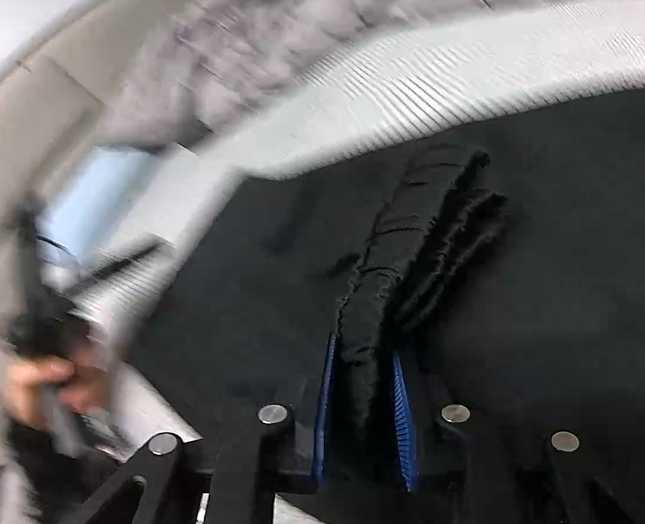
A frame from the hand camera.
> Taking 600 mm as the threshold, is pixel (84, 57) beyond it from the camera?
yes
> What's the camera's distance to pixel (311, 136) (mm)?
about 443 mm
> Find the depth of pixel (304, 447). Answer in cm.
about 7.6 cm
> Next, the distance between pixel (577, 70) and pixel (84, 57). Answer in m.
about 1.756 m
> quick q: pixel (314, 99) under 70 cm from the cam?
yes
